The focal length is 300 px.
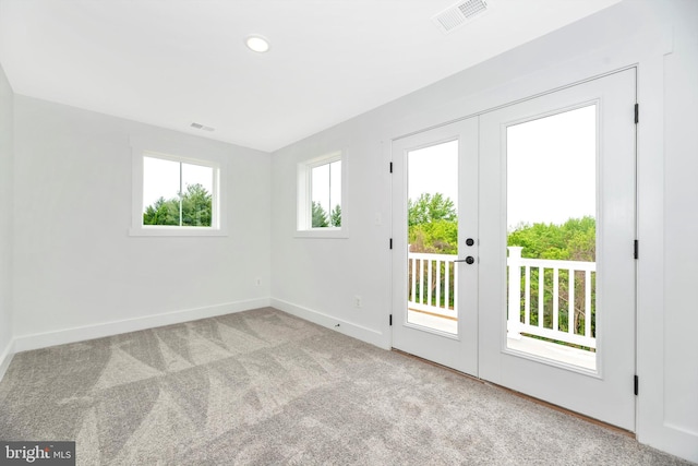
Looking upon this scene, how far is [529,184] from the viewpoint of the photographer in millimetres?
2105

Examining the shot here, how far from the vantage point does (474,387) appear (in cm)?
219

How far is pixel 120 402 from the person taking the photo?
199 cm

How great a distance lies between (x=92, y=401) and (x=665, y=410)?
11.2 ft

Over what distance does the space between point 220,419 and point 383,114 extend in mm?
2892

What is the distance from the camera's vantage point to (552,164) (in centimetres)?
201

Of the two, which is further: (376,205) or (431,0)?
(376,205)

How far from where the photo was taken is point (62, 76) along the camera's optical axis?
2.53 meters

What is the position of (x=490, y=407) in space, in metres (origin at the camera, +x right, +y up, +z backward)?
(0.92, -1.14, -1.94)

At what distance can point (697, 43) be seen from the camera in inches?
59.0

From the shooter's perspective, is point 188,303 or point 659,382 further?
point 188,303

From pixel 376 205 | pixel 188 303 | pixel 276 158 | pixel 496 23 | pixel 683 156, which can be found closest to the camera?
pixel 683 156

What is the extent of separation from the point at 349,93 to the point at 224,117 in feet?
5.04

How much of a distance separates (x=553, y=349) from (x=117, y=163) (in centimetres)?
456

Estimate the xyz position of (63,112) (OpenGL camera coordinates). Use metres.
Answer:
(-2.94, 1.24, -3.07)

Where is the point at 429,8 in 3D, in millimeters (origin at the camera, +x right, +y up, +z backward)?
(482, 1350, -1787)

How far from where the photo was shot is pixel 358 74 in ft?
8.23

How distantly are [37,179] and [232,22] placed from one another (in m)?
2.68

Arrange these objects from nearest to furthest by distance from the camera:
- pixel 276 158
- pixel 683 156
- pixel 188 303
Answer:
pixel 683 156 < pixel 188 303 < pixel 276 158

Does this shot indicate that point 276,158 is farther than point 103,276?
Yes

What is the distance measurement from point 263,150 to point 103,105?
77.8 inches

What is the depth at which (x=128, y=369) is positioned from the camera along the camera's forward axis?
248 centimetres

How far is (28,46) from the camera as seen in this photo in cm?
212
